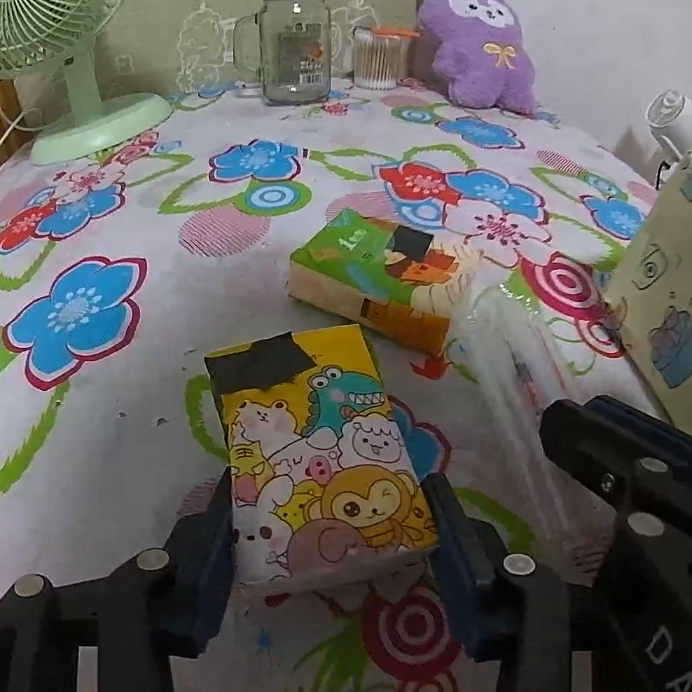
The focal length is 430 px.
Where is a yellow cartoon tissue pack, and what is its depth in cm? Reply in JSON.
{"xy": [326, 493], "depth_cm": 10.1}
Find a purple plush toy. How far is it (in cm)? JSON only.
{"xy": [485, 66], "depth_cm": 38.4}
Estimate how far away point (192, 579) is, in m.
0.072
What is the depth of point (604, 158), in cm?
35.5
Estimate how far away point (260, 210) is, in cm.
24.9
